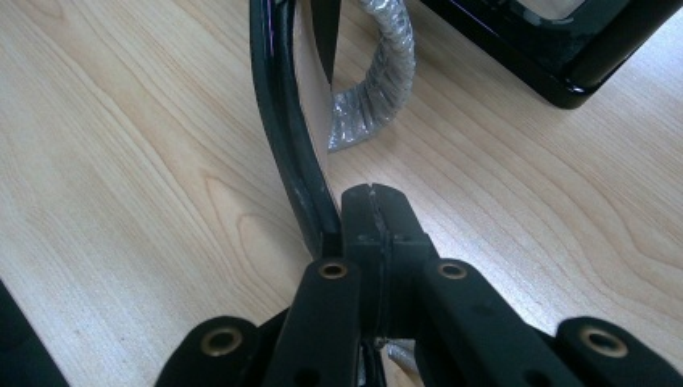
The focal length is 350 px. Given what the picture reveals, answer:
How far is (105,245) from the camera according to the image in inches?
6.55

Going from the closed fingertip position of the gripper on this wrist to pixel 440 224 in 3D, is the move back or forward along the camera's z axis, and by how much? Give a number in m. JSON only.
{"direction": "forward", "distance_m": 0.059}

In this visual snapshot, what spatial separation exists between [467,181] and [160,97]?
0.170 m

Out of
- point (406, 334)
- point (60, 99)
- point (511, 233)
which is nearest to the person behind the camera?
point (406, 334)

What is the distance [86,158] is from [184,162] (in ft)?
0.169

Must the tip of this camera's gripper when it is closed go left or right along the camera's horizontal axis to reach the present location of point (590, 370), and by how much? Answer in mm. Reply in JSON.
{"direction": "right", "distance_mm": 28}

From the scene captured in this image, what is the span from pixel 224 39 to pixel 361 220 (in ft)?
0.537

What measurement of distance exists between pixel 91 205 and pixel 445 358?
0.181m

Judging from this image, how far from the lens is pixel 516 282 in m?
0.163

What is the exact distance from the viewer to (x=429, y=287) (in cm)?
6.8

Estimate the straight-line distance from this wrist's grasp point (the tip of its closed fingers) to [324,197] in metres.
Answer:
0.025

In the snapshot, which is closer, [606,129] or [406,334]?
[406,334]

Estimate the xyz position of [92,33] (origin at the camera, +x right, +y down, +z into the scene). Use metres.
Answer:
(-0.145, -0.094, 0.203)

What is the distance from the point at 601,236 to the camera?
0.170 m

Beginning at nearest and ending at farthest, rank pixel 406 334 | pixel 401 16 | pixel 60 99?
pixel 406 334, pixel 401 16, pixel 60 99

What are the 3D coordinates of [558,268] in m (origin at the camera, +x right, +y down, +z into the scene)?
(0.103, 0.036, 0.165)

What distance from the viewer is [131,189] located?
17.5cm

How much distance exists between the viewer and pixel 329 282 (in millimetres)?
68

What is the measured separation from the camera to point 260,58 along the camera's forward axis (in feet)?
0.272

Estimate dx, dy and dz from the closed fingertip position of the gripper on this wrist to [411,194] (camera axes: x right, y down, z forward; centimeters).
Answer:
(2.7, -0.6, 6.3)

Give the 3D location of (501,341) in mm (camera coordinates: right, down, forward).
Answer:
(24, 22, 53)

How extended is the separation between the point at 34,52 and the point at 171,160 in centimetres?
11.1

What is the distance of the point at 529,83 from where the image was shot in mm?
193

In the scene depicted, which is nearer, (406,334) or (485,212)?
(406,334)

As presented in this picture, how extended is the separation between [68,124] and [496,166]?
0.227 metres

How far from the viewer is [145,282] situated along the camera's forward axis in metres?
0.161

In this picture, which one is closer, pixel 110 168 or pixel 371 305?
pixel 371 305
